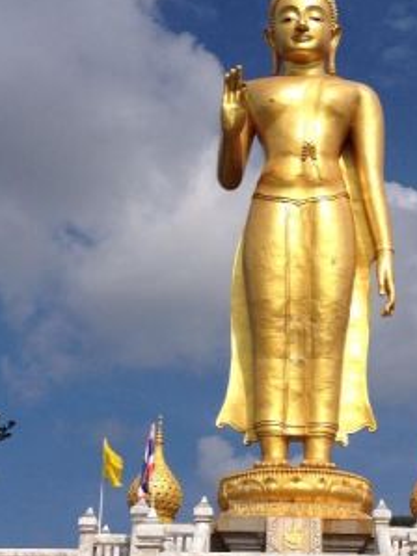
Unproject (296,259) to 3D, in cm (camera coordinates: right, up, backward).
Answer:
(182, 38, -2285)

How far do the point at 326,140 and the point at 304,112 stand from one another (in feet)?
2.44

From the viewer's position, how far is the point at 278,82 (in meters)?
24.0

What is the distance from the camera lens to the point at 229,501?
21.2 metres

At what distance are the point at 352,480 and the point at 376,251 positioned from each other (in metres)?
5.15

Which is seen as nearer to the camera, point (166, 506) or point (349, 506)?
point (349, 506)

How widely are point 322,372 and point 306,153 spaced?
4.62 meters

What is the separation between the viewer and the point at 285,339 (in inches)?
893

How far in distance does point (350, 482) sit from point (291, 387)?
2.48 m

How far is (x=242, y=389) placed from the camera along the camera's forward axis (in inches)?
917

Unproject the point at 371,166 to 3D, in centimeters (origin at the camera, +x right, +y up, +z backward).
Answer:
(345, 236, -2357)

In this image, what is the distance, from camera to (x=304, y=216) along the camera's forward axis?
75.7ft

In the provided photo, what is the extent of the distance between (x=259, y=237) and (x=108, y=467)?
352 inches

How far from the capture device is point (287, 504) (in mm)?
20546

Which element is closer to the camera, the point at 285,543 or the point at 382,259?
the point at 285,543

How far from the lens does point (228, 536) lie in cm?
2033

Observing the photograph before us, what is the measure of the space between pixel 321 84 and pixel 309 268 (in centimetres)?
408

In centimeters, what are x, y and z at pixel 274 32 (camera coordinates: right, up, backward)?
(147, 541, -2489)

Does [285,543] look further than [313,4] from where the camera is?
No

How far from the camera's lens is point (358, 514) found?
67.7ft

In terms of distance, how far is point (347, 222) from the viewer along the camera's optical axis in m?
23.1
